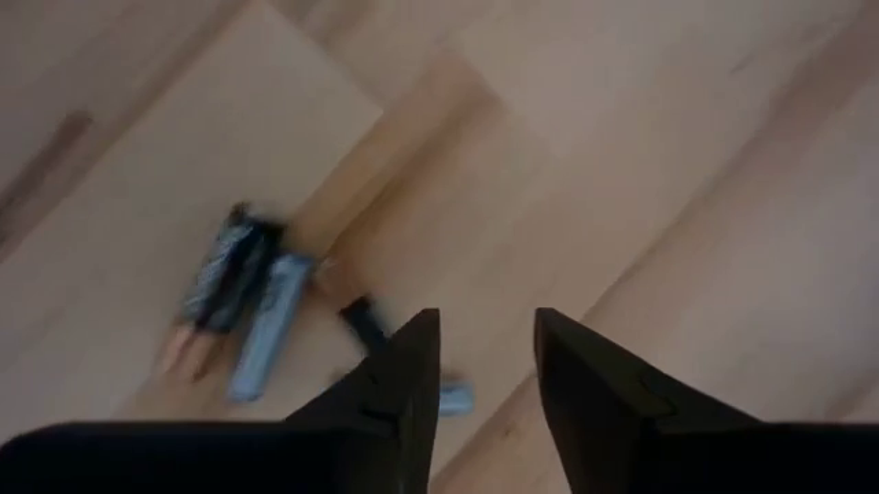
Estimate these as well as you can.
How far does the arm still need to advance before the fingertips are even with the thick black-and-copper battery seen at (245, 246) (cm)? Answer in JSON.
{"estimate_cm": 0.7}
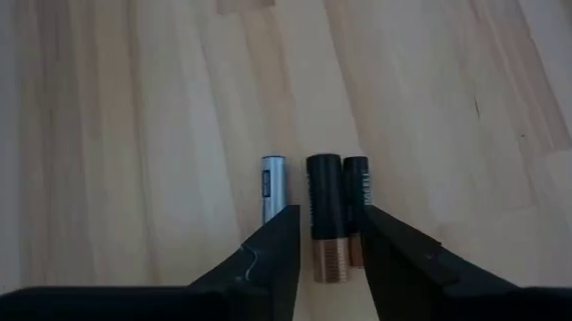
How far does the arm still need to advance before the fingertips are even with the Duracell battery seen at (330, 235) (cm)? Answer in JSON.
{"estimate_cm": 0.9}
